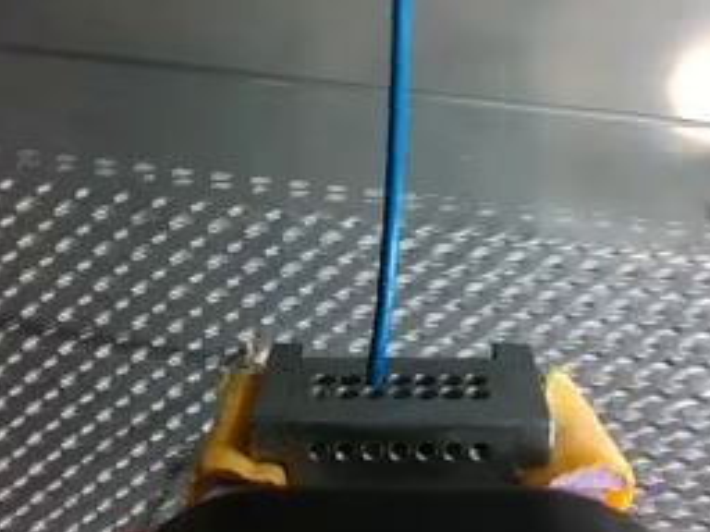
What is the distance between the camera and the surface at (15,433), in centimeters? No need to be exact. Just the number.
49
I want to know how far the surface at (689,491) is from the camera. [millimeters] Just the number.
479
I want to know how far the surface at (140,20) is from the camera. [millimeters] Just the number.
418
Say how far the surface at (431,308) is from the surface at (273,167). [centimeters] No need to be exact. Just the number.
11
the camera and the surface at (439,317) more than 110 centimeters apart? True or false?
false
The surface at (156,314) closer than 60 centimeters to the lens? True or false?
true
